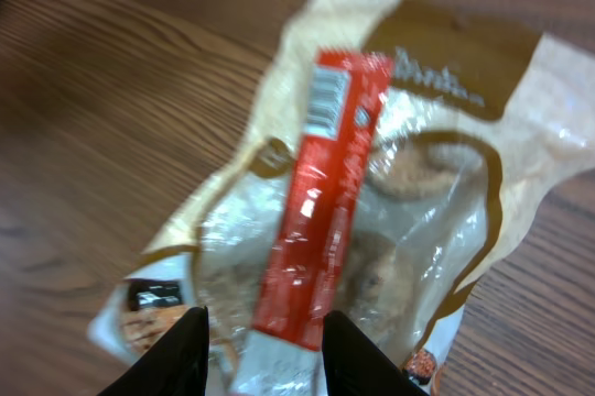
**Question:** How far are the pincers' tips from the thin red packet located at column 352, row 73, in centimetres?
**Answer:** approx. 11.3 centimetres

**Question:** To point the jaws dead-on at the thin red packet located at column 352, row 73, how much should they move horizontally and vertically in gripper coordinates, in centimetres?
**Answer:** right 3.5 centimetres, up 5.6 centimetres

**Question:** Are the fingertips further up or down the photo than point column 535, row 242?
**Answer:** down

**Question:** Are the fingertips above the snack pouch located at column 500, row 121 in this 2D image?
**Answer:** no

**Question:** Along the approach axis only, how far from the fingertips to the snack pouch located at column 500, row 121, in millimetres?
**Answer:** approx. 70 millimetres

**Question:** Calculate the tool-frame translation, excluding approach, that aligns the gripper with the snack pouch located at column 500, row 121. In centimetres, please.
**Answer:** right 9.2 centimetres, up 4.0 centimetres

